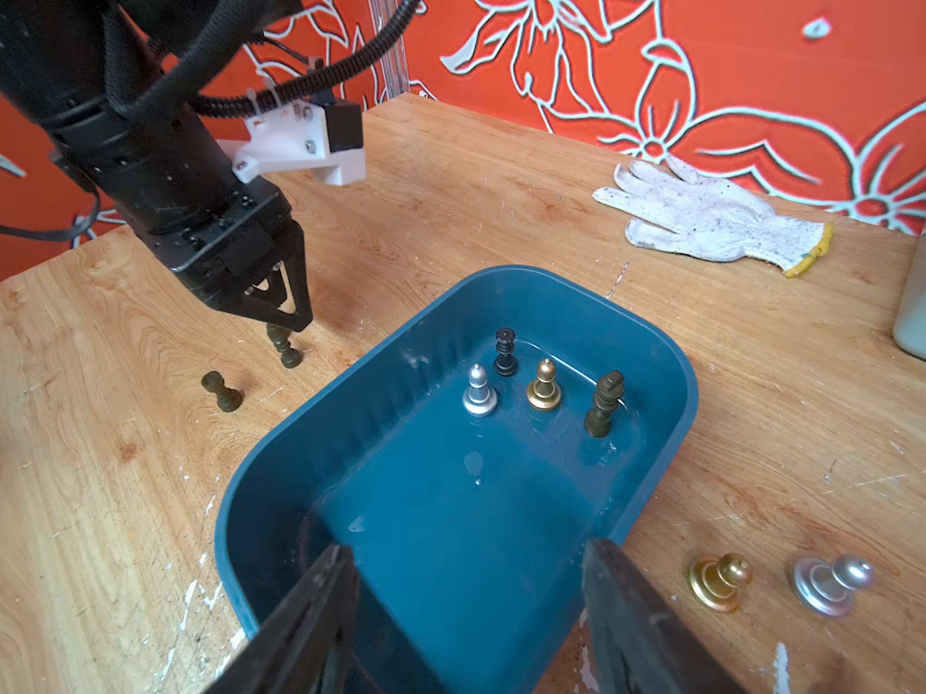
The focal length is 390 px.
[request] If the image were displayed upside down on a monitor, which of the white glove located at (723, 226) or the silver pawn located at (479, 398) would a viewer see further up the screen?
[reply] the silver pawn
[request] After mirroring the image left-to-right, is the white glove located at (723, 226) on the right or left side?
[reply] left
[request] Is the silver pawn located at (479, 398)'s pixel column index in the image higher than the white glove located at (723, 226)'s?
[reply] no
[request] With y pointing up, when moving the mouse from the white glove located at (723, 226) to the silver pawn located at (479, 398), is the vertical offset positive or negative?
[reply] negative
